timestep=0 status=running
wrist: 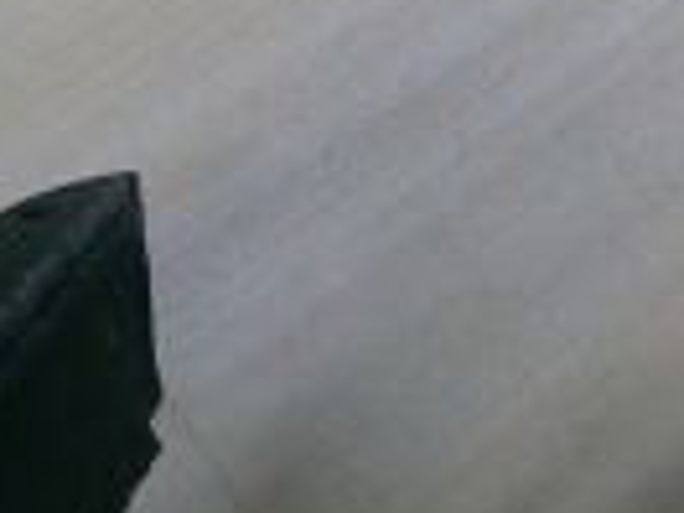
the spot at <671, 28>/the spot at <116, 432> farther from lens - The spot at <671, 28>
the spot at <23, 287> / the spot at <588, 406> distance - 2.7 inches
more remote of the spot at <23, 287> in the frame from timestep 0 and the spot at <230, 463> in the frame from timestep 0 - The spot at <230, 463> in the frame from timestep 0
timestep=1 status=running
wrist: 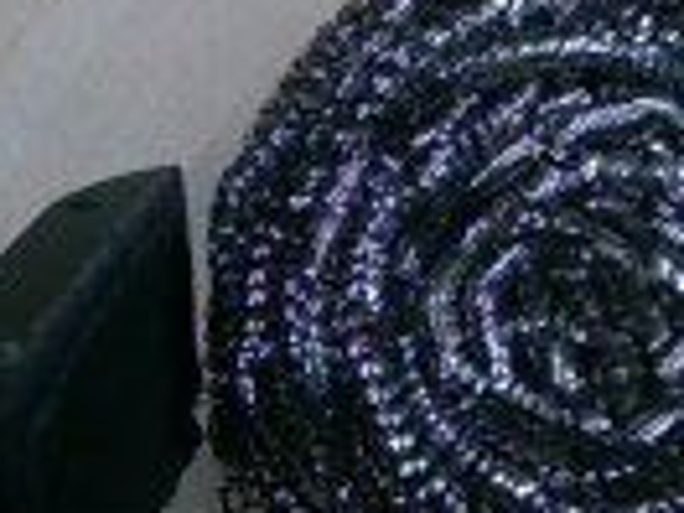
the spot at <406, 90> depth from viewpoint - 3.2 inches
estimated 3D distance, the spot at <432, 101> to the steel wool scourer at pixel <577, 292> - 0.7 inches
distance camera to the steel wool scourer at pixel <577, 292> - 3.0 inches
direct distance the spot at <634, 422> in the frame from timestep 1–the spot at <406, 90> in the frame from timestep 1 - 1.1 inches
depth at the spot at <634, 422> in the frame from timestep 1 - 3.0 inches
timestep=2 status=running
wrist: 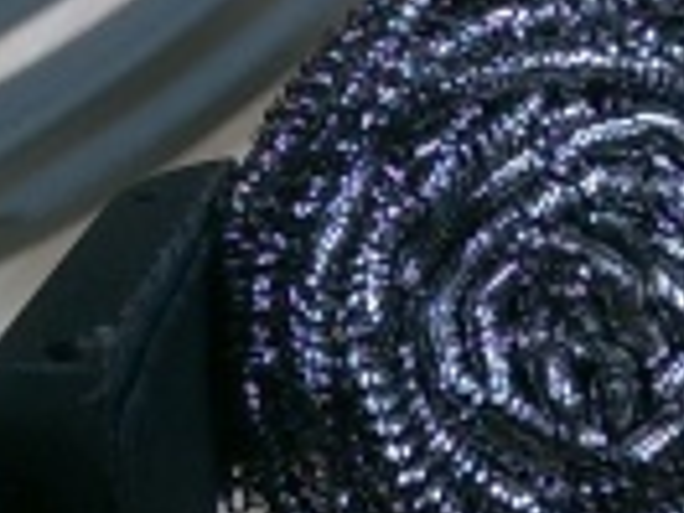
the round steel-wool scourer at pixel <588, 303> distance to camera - 3.2 inches
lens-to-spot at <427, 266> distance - 3.2 inches
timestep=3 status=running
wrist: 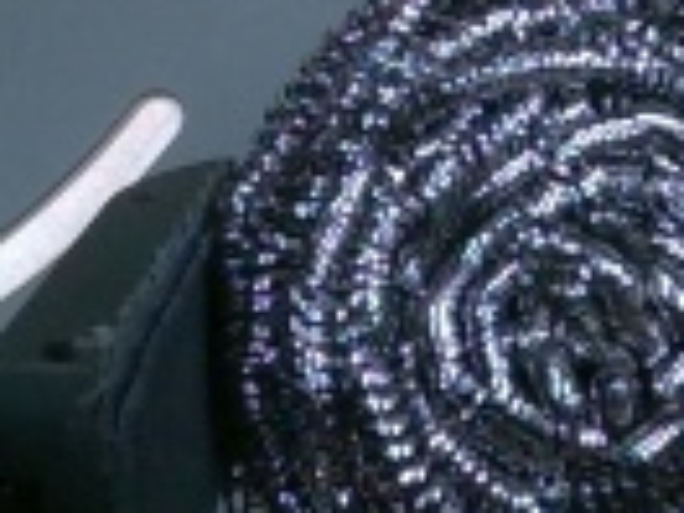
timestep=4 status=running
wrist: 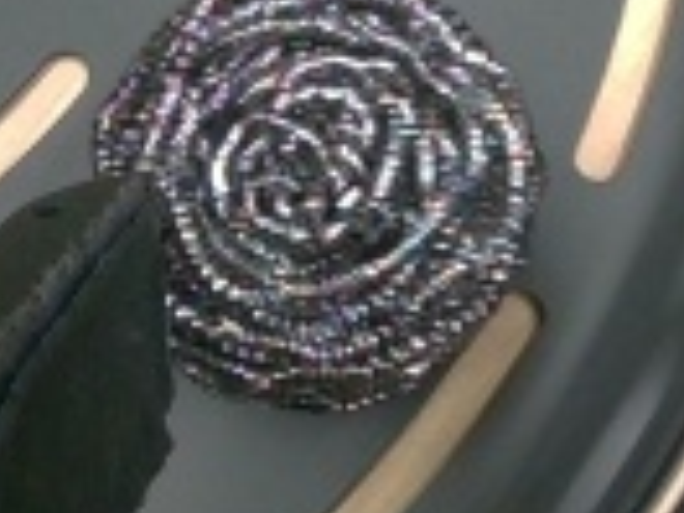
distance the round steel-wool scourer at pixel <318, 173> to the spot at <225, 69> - 0.7 inches
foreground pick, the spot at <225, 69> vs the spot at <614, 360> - The spot at <225, 69>
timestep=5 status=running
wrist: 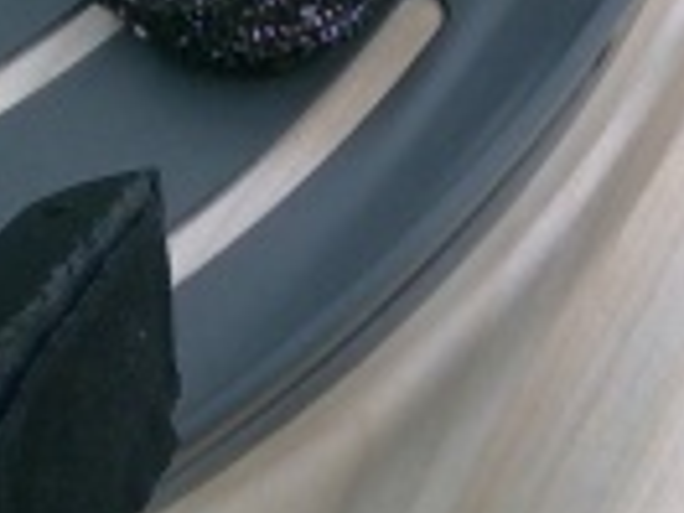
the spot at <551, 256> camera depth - 6.9 inches
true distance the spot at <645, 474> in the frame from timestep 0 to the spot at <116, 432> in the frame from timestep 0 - 2.4 inches
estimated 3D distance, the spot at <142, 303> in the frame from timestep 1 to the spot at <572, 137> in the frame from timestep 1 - 1.3 inches
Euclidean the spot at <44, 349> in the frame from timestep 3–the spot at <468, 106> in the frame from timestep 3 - 1.3 inches
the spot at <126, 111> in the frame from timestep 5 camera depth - 7.3 inches
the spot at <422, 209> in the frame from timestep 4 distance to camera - 5.3 inches
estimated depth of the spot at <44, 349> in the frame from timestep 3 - 2.9 inches
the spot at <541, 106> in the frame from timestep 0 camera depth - 5.4 inches
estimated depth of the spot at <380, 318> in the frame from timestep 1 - 3.1 inches
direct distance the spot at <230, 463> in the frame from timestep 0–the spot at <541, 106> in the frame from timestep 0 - 2.2 inches
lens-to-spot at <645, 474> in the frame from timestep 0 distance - 4.9 inches
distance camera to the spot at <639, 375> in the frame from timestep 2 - 3.1 inches
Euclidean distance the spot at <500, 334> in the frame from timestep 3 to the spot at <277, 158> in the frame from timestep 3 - 0.9 inches
